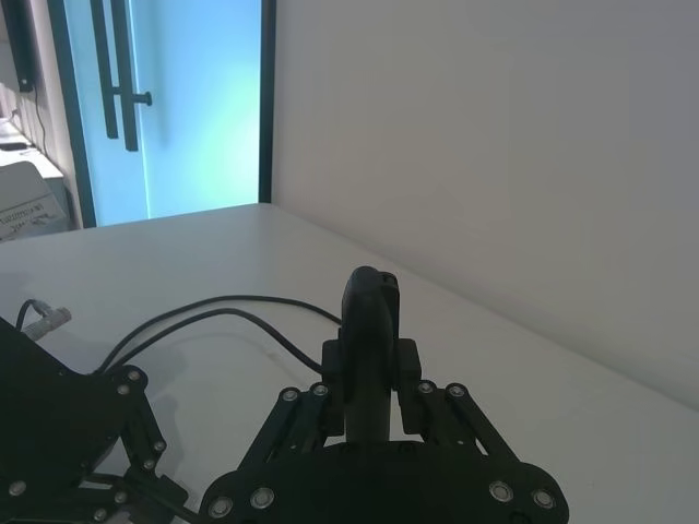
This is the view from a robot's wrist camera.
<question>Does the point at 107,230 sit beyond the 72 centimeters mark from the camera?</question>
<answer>No.</answer>
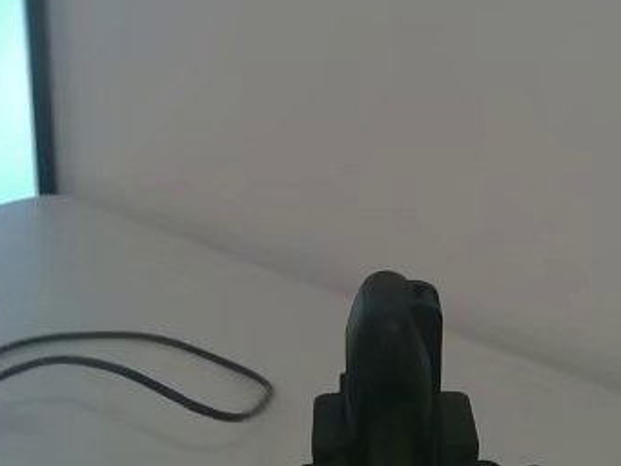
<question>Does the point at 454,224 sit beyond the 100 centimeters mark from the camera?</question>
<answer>No.</answer>
